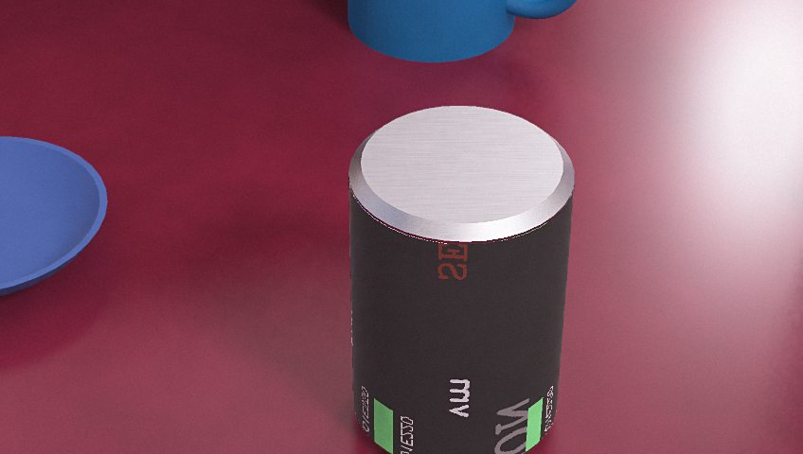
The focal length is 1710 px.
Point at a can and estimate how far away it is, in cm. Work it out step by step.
Position in the image: (458, 281)
Endpoints: (350, 279), (566, 279)
Span in pixels = 566 − 350 = 216 px
Actual span ≈ 7.2 cm
Depth = focal length × actual span / span in pixels = 1710 × 7.2 / 216 = 57.0 cm
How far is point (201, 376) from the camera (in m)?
0.636
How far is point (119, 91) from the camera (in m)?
0.789
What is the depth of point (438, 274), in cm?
53.9
